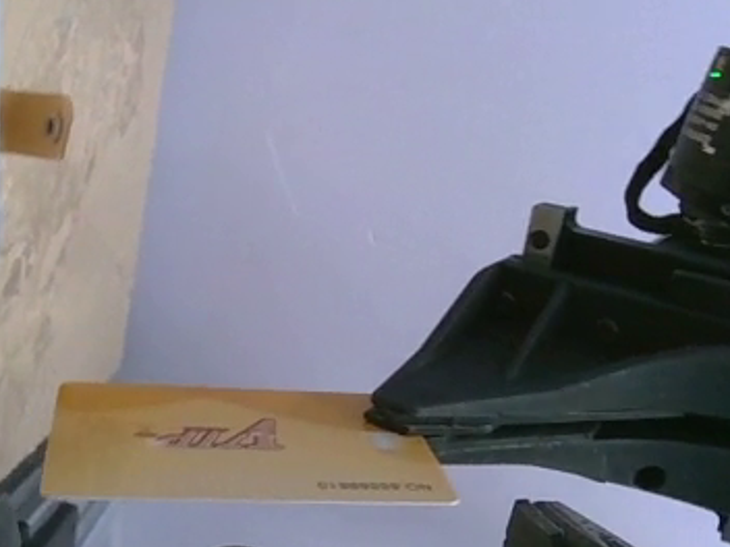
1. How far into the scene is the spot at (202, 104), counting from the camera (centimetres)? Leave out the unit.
68.3
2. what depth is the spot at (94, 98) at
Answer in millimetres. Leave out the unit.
455
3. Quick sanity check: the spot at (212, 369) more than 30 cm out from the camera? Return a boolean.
True
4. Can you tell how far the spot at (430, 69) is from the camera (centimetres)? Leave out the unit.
69.1
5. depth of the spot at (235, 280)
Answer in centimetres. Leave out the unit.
69.8
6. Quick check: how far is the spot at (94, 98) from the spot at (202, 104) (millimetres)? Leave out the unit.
232
